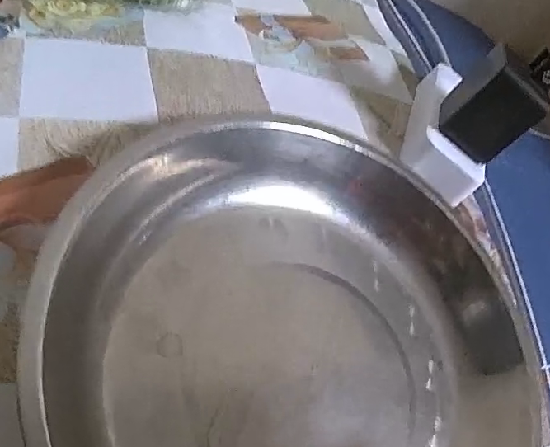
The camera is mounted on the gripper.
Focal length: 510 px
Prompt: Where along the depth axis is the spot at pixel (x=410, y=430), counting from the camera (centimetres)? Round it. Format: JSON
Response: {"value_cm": 22}

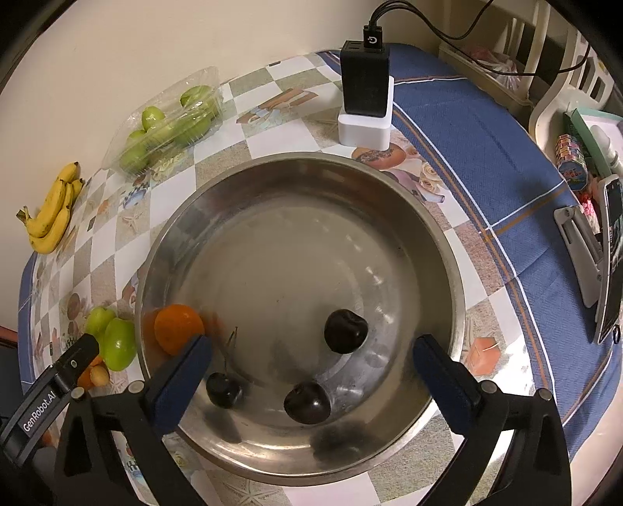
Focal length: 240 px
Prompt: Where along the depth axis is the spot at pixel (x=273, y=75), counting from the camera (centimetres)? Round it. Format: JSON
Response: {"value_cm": 28}

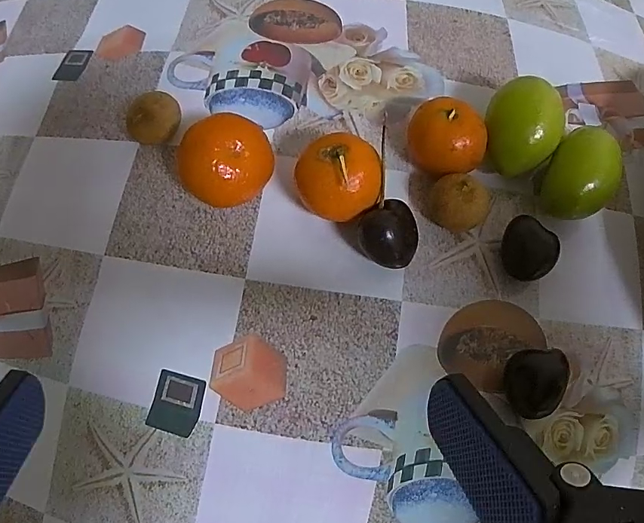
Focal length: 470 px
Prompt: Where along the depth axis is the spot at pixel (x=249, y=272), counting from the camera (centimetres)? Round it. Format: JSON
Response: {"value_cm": 20}

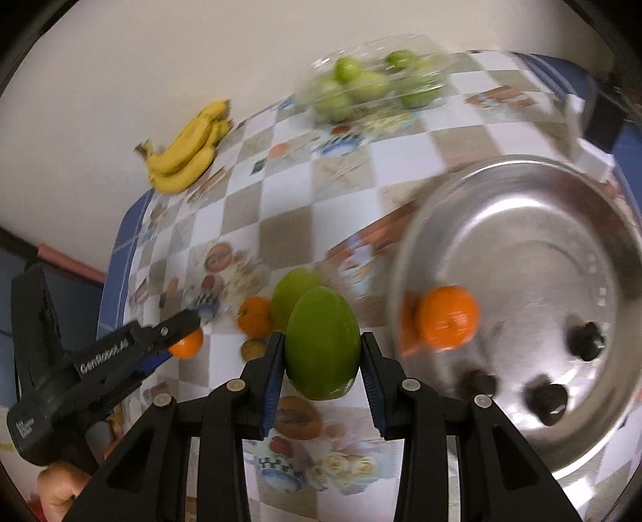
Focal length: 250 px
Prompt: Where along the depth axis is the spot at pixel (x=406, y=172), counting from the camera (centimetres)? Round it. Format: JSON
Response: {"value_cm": 20}

